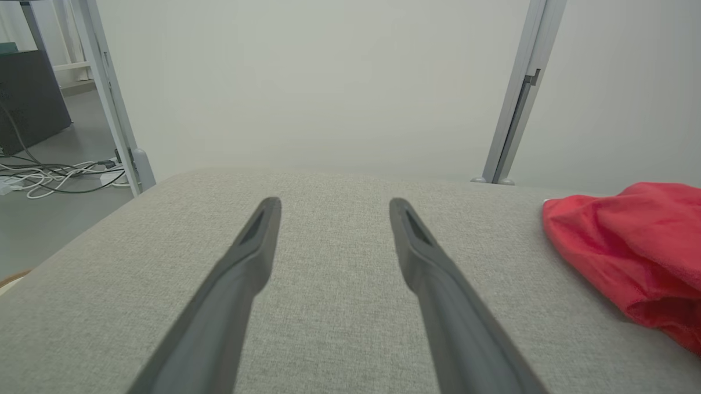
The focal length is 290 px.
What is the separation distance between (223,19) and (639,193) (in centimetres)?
75.8

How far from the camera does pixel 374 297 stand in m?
0.232

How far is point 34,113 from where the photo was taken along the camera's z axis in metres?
1.328

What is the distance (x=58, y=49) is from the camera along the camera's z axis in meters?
2.305

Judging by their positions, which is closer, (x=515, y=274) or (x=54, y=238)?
(x=515, y=274)

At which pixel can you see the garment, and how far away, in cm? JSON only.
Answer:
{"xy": [639, 248], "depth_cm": 20.5}

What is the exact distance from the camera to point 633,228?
21.5 centimetres

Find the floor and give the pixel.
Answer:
[27,238]

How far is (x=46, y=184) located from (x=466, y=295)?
5.199 ft

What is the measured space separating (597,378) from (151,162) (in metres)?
1.023

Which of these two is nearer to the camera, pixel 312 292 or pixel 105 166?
pixel 312 292

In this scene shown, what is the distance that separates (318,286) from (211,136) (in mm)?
671

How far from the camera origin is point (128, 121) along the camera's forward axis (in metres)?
0.769

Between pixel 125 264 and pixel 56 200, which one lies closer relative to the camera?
pixel 125 264

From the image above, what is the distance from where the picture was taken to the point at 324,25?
591mm

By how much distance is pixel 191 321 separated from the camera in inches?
2.43

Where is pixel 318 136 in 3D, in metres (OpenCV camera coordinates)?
(-0.081, -0.153, 0.719)

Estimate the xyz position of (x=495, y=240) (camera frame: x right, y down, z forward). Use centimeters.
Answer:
(15.1, 4.5, 29.8)

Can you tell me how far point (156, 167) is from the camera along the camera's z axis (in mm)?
836
